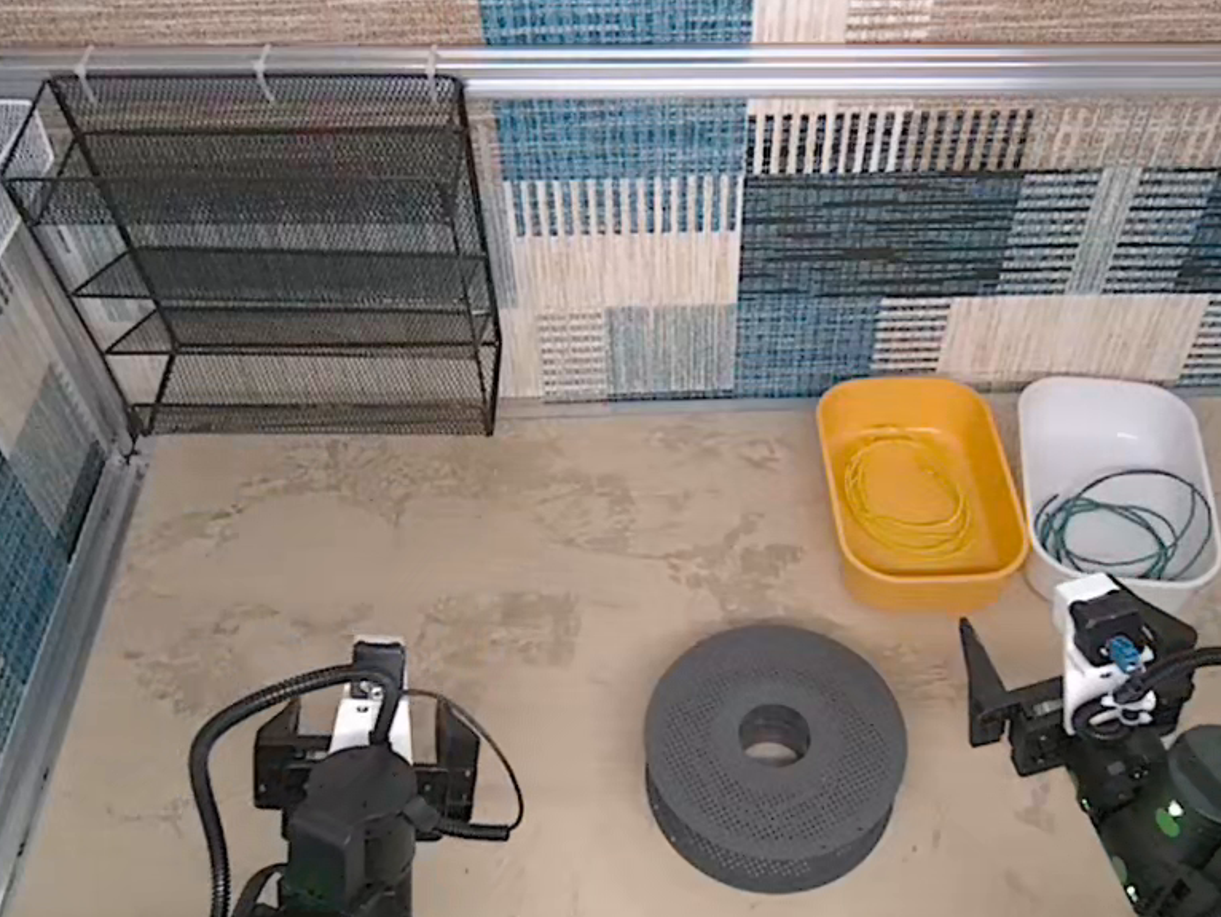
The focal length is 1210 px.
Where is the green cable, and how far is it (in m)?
(1126, 523), 1.136 m
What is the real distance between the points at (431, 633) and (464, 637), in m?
0.029
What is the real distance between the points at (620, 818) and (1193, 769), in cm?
45.7
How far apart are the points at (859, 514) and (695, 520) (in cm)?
15.4
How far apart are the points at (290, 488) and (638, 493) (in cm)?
33.9
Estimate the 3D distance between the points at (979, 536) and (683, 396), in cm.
34.8
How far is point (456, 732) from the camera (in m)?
0.787
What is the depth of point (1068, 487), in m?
1.150
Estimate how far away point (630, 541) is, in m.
1.136
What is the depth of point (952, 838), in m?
0.936
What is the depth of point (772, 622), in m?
1.070
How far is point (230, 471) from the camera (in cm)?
119.8
